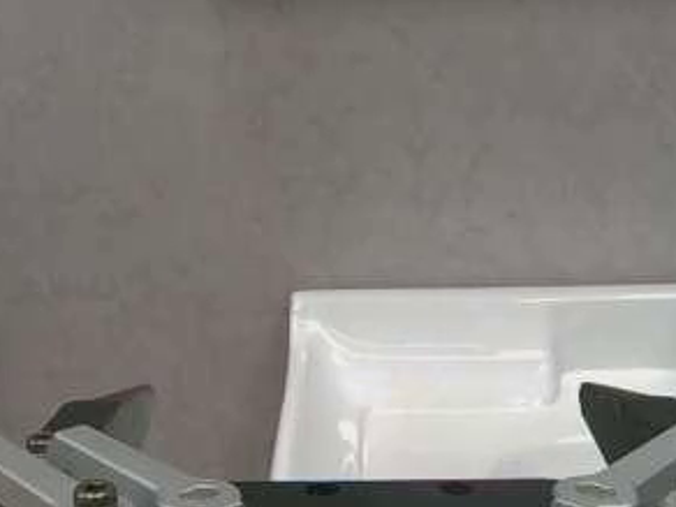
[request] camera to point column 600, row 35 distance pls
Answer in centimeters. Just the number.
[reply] 71.5
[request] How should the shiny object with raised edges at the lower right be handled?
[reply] Hold it firmly by its rim and move it gently, because its smooth surface could be slippery.
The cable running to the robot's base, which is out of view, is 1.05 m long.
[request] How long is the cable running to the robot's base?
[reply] The cable is 1.05 m long.
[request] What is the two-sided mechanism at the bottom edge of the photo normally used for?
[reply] Grasping and holding things
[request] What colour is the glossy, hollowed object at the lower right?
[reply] It is white.
